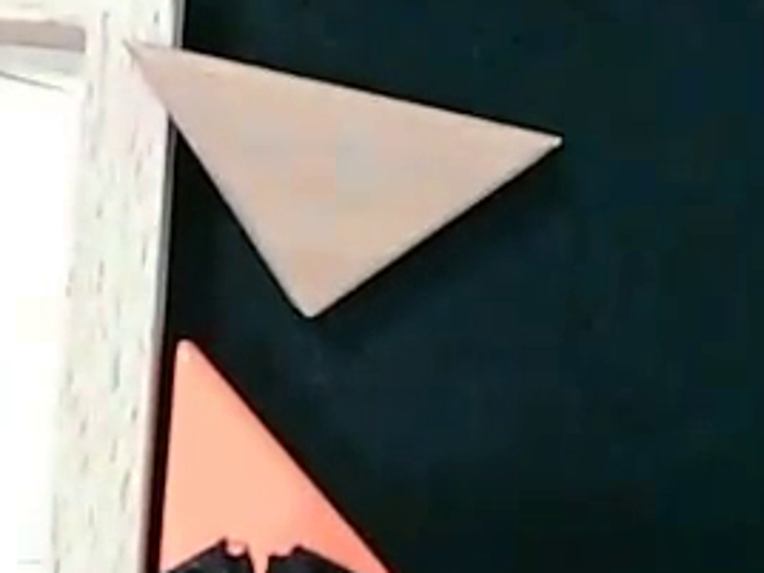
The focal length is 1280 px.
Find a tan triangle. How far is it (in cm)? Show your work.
Position in the image: (326, 161)
Edge pixels: (298, 307), (348, 88)
Apparent span = sqrt((348 - 298)^2 + (307 - 88)^2) = 225 px
Physical span: about 2.6 cm
Depth = focal length * physical span / apparent span = 1280 * 2.6 / 225 = 14.8 cm
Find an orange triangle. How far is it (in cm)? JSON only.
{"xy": [246, 480], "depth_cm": 14.8}
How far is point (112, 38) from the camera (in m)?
0.146
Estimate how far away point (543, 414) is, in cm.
15.0
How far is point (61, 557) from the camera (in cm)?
14.3
